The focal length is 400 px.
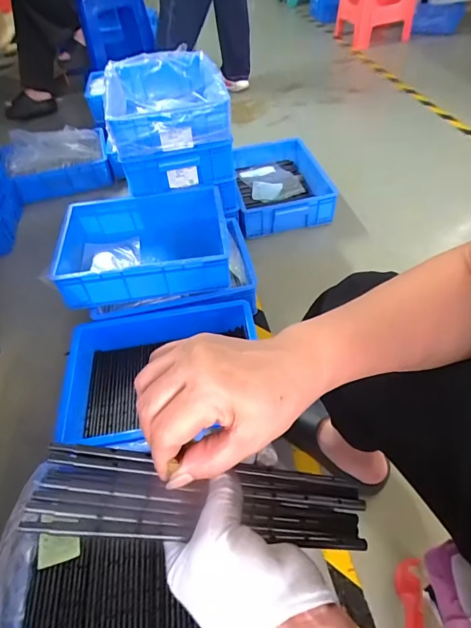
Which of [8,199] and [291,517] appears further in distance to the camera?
[8,199]

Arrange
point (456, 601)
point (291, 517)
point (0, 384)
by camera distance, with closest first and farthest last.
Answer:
point (291, 517)
point (456, 601)
point (0, 384)

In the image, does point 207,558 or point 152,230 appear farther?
point 152,230

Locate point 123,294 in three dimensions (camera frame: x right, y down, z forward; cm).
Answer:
(-26.6, -4.7, 94.8)

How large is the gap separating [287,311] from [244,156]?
673 mm

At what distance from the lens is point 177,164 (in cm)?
108.7

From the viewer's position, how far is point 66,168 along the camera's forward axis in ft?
4.990

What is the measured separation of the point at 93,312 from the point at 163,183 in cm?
42.4

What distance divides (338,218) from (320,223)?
0.060 m

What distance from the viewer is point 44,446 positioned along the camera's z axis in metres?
0.878

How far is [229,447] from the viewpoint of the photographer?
0.244 meters

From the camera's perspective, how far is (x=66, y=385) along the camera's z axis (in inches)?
33.75

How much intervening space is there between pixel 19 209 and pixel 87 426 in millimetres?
926

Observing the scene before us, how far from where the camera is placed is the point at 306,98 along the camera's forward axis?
2.027 meters

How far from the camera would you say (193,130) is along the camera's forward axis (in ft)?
3.370

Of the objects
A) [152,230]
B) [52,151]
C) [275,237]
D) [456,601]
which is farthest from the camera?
[52,151]

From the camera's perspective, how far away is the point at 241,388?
237mm

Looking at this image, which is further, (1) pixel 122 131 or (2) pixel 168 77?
(2) pixel 168 77

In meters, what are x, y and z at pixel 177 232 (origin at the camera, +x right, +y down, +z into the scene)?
(-0.165, -0.231, 1.132)

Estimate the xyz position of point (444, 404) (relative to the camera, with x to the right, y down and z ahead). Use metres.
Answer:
(0.221, 0.096, 0.421)

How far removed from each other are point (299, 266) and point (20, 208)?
0.990m

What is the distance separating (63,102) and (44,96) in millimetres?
126

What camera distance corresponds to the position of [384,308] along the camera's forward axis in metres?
0.307
